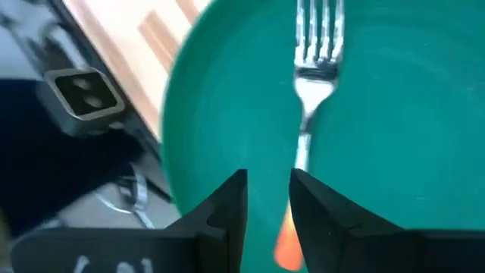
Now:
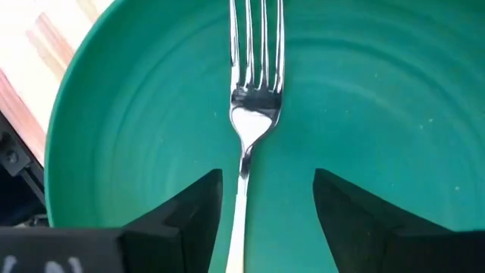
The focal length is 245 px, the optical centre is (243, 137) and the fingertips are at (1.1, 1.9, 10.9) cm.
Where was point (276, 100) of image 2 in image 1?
[336, 69]
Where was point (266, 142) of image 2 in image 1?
[327, 105]
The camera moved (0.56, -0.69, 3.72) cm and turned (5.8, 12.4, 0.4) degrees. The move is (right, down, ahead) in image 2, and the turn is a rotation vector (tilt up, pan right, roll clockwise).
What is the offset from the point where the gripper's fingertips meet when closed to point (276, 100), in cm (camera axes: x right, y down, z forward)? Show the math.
In image 1: (336, 69)
Lens distortion: small
Without the rotation = (336, 69) rotated by (-5.8, -12.4, -0.4) degrees = (277, 98)
Shift in y = 98 - 100 = -2 px, too small to triangulate
Depth: about 12.1 cm
Right of the camera = (x - centre x) * depth / focal length = (276 - 243) * 12.1 / 245 = 1.6 cm
Down from the camera = (y - centre y) * depth / focal length = (100 - 137) * 12.1 / 245 = -1.8 cm
Offset = (right, down, depth) - fingertips = (1.6, -1.8, 12.1) - (1.1, 1.9, 10.9) = (0.5, -3.7, 1.2) cm
Between the fingers? no
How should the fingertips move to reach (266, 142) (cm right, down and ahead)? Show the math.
In image 1: (327, 105)
Lens distortion: small, but the parallax is too slight for a reliable depth
Depth: about 13.0 cm
Right of the camera = (x - centre x) * depth / focal length = (266 - 243) * 13.0 / 245 = 1.2 cm
Down from the camera = (y - centre y) * depth / focal length = (142 - 137) * 13.0 / 245 = 0.3 cm
Offset = (right, down, depth) - fingertips = (1.2, 0.3, 13.0) - (1.1, 1.9, 10.9) = (0.1, -1.6, 2.1) cm
Between the fingers? no
